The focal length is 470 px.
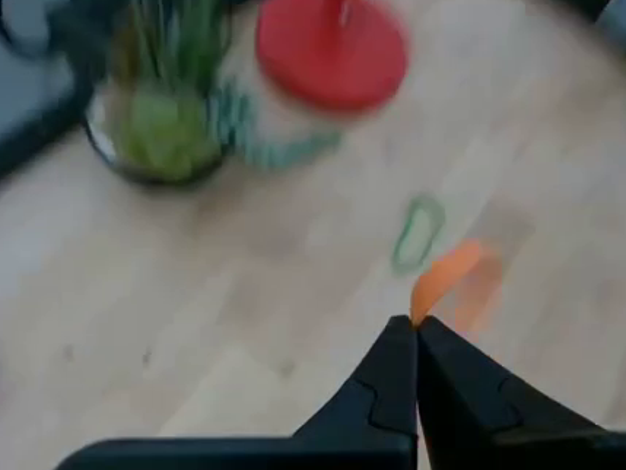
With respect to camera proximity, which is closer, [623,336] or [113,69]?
[113,69]

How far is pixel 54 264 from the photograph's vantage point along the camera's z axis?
363 mm

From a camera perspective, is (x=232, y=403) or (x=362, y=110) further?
(x=362, y=110)

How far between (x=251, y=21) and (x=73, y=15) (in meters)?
0.157

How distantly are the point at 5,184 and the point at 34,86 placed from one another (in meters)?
0.085

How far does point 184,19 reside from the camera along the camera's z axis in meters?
0.328

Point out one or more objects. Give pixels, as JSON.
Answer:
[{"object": "orange rubber band", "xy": [451, 285]}]

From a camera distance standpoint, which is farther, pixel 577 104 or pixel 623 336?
pixel 577 104

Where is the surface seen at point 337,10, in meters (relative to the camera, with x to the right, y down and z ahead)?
(0.023, -0.200, 0.427)

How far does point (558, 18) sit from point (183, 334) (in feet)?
1.785

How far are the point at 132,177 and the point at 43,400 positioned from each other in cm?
16.1

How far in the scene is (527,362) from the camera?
14.87 inches

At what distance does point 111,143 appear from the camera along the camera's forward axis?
1.088 feet

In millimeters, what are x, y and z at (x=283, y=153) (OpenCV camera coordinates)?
(-23, -68, 404)

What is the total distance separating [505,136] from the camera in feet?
1.519

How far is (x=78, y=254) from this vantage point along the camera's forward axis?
14.49 inches

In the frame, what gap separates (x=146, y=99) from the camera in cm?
33.0

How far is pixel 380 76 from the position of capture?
43.3cm
